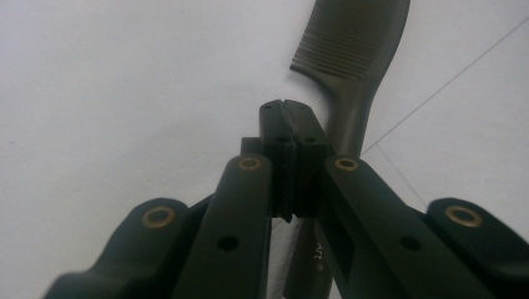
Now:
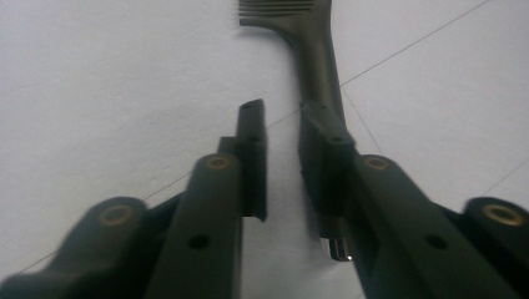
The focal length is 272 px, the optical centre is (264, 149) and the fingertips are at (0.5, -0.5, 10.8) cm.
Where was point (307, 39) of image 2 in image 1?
[346, 102]
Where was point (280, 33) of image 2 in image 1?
[325, 89]
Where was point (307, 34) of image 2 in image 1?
[345, 97]
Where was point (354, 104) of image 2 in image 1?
[391, 159]
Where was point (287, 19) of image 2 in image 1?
[334, 79]
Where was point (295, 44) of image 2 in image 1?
[334, 103]
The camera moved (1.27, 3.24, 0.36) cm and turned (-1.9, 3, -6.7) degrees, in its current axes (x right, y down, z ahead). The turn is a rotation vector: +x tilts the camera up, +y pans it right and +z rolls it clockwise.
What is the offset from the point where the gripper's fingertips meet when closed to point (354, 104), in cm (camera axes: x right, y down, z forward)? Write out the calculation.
Same point in image 1: (391, 159)
Lens distortion: small
Corrected for the turn = (391, 159) rotated by (1.9, -3, 6.7) degrees = (372, 163)
Shift in y = 163 − 104 = 59 px
Pixels from centre = 163 − 149 = 14 px
Depth = (focal length × move down − pixels from centre × move ahead) ÷ shift = (272 × 3.24 − 14 × 0.36) ÷ 59 = (881.28 − 5.04) ÷ 59 = 876.24 ÷ 59 = 14.9 cm
Right of the camera = (x − centre x) × depth ÷ focal length = (354 − 264) × 14.9 ÷ 272 = 4.9 cm
Down from the camera = (y − centre y) × depth ÷ focal length = (104 − 149) × 14.9 ÷ 272 = -2.5 cm
From the fingertips = (right, down, depth) − fingertips = (4.9, -2.5, 14.9) − (0.5, -0.5, 10.8) = (4.4, -2.0, 4.1) cm
Would closing now pinch that exact spot? no
